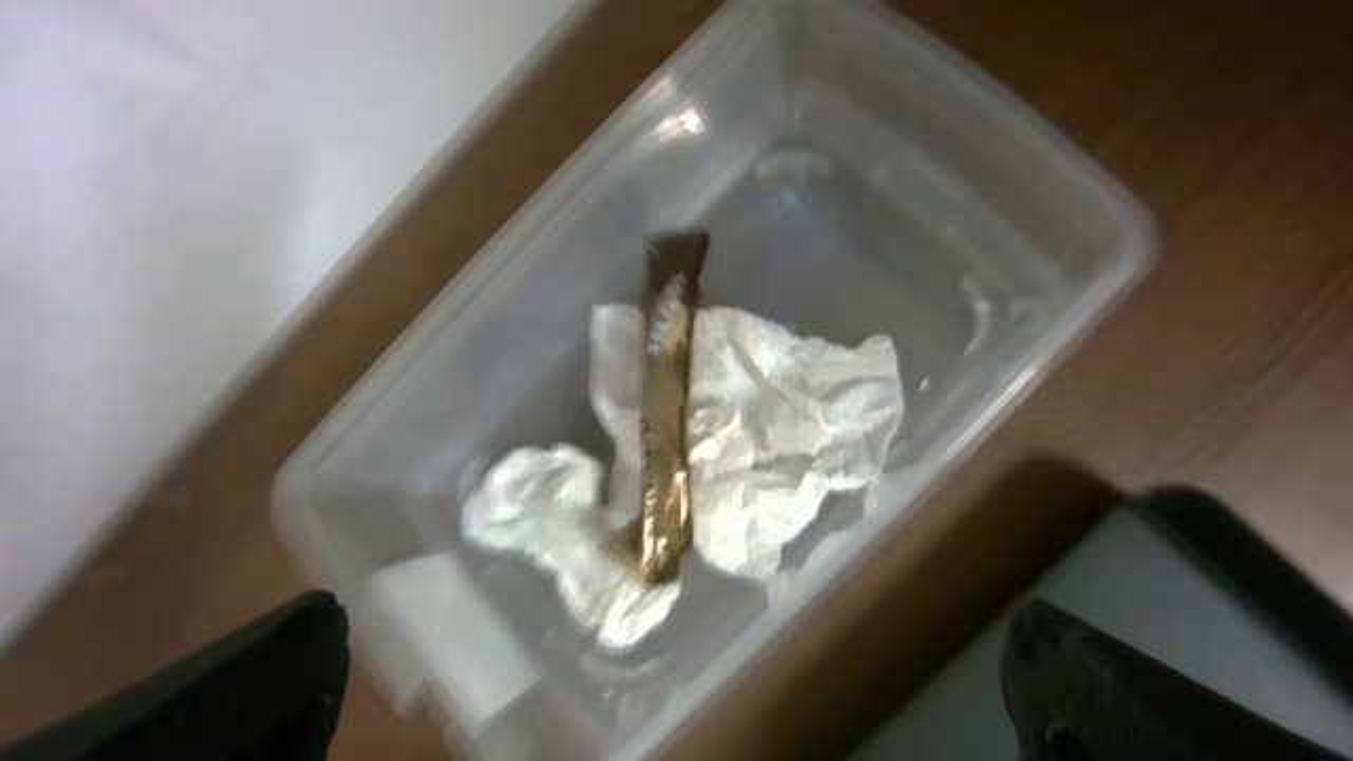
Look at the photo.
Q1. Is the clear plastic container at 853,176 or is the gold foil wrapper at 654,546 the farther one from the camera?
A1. The clear plastic container

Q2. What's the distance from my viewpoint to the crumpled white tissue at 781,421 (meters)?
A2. 0.338 m

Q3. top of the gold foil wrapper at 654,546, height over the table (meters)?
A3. 0.067 m

